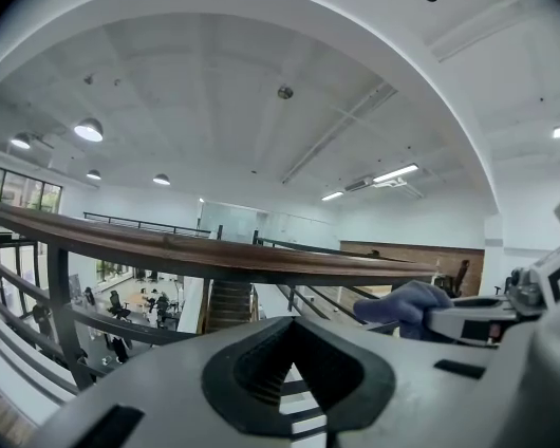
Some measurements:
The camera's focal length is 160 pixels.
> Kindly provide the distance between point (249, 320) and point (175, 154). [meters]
6.248
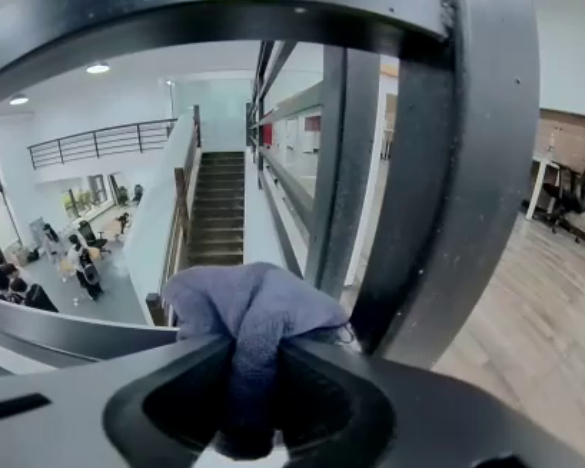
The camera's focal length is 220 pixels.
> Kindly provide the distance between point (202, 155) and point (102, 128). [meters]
3.380
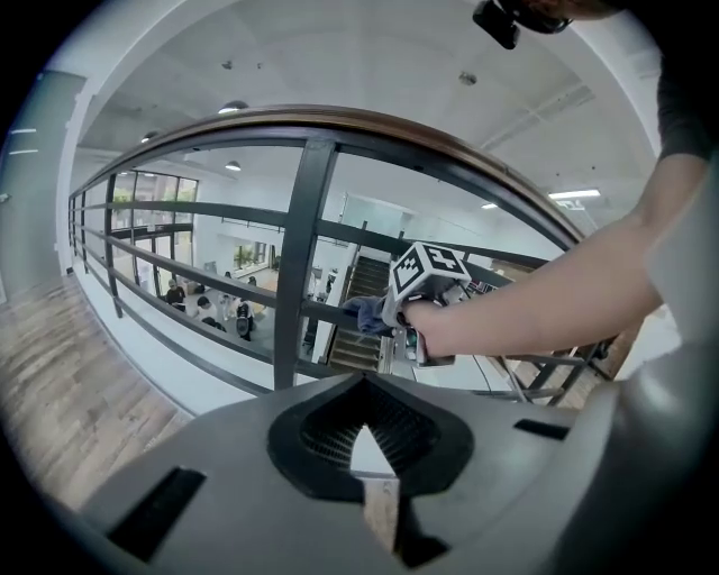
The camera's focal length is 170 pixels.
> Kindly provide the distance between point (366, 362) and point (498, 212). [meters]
7.136
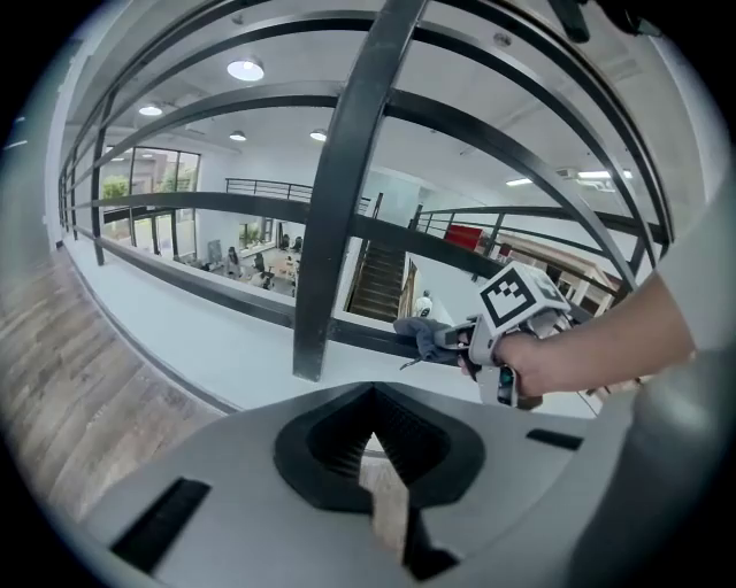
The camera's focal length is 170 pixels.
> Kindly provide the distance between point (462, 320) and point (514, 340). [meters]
1.801
